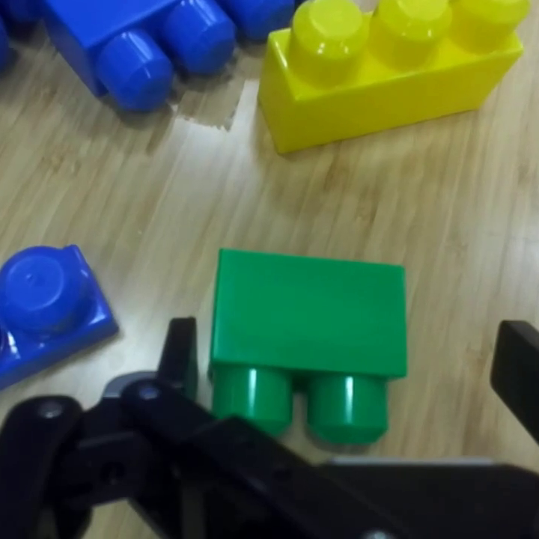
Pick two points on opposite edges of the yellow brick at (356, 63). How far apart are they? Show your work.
Physical size ≈ 9.9 cm
Endpoints: (259, 86), (517, 26)
Apparent size = √((517 − 259)² + (86 − 26)²) = 265 px
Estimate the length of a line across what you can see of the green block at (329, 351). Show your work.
Physical size ≈ 6.1 cm
Endpoints: (212, 340), (407, 359)
Apparent size = √((407 − 212)² + (359 − 340)²) = 196 px
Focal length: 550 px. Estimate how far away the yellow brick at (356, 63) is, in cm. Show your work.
Distance = focal length × physical size ÷ apparent size = 550 × 9.9 ÷ 265 = 20.5 cm
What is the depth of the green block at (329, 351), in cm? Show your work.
Distance = focal length × physical size ÷ apparent size = 550 × 6.1 ÷ 196 = 17.1 cm
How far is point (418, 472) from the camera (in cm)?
9.5
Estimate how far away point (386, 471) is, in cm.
9.4
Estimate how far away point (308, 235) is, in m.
0.22
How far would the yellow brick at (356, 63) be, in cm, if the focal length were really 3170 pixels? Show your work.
Distance = focal length × physical size ÷ apparent size = 3170 × 9.9 ÷ 265 = 118.4 cm
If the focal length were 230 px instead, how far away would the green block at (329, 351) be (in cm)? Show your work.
Distance = focal length × physical size ÷ apparent size = 230 × 6.1 ÷ 196 = 7.2 cm
